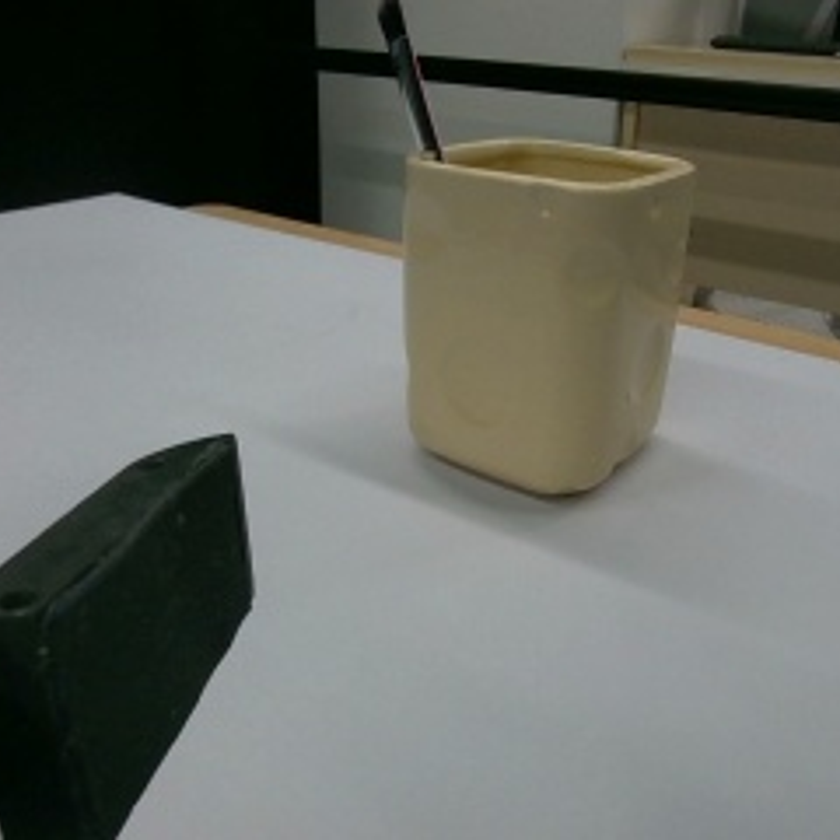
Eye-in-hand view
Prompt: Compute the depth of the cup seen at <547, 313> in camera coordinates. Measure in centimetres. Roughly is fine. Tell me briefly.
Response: The cup seen at <547, 313> lies at roughly 23 centimetres from the camera.

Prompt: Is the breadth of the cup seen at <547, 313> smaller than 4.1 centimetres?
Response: no

